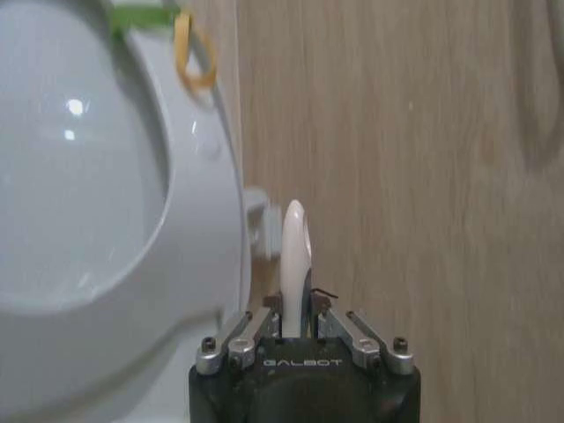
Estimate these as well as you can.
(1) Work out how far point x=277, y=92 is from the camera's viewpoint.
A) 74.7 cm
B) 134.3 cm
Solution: A
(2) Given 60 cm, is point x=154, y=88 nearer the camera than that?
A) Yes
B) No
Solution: A
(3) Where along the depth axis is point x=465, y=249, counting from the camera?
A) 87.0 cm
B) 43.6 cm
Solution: B
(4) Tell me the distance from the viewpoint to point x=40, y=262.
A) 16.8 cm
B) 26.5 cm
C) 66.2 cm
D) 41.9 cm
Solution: B
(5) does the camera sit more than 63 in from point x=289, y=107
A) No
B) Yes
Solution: A
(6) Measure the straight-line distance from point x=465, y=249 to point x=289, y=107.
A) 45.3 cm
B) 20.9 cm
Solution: A
